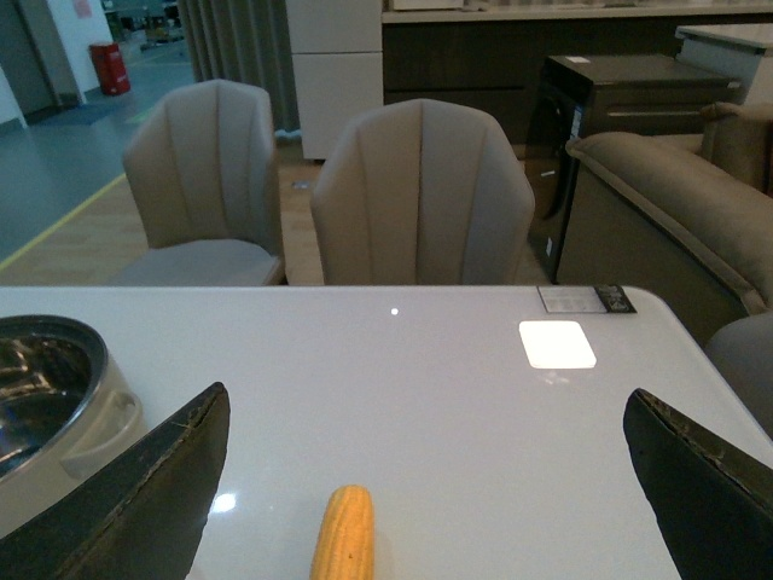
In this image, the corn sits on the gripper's left.
